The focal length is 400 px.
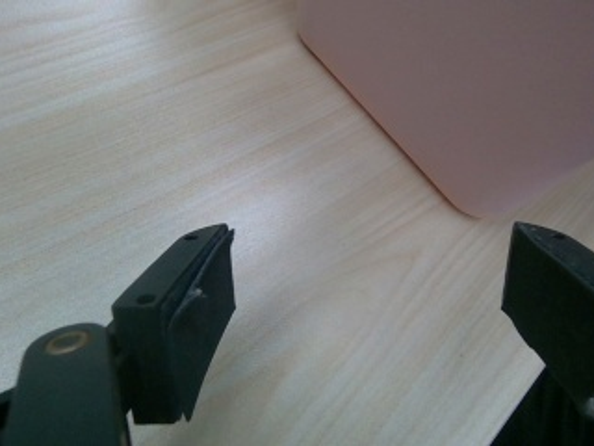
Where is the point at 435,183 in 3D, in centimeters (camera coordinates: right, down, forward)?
(6.9, -2.0, 19.7)

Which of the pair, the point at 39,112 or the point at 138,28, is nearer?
the point at 39,112

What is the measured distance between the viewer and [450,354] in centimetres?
16.8

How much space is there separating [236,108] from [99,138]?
6.0 cm

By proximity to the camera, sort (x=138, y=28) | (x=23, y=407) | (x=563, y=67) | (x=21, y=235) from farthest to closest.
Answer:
(x=138, y=28), (x=21, y=235), (x=563, y=67), (x=23, y=407)

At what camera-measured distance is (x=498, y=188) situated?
16.9 cm

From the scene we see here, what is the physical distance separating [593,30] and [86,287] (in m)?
0.183

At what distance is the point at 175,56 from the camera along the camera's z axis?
0.198 metres

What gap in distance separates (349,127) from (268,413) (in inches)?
5.36

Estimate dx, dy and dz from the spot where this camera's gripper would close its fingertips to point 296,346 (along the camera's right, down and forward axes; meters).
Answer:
(-0.019, 0.040, 0.043)

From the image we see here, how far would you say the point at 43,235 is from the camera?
153 millimetres

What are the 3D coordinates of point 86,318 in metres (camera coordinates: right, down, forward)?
(-0.072, 0.033, 0.145)

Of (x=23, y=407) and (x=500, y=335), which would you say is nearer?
(x=23, y=407)

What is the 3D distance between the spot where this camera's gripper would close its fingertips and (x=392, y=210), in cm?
8.3

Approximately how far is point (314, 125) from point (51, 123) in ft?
0.368

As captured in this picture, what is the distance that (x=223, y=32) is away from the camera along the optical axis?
21.1 centimetres

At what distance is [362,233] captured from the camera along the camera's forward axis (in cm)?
18.2

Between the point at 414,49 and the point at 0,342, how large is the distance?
0.183 meters

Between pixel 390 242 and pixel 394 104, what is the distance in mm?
65

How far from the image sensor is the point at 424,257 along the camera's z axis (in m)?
0.184

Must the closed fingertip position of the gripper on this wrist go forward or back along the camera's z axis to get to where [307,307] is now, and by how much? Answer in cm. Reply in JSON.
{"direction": "forward", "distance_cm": 5.1}

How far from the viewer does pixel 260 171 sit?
0.601 feet

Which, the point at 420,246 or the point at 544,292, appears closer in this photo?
the point at 544,292

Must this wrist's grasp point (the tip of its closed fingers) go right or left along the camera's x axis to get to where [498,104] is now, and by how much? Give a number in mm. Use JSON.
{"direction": "right", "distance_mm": 57}

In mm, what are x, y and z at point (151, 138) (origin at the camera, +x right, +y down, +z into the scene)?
(-62, -36, 178)

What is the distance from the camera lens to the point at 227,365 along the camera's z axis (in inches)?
5.83

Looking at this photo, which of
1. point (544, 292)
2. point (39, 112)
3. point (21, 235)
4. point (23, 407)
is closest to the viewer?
point (23, 407)
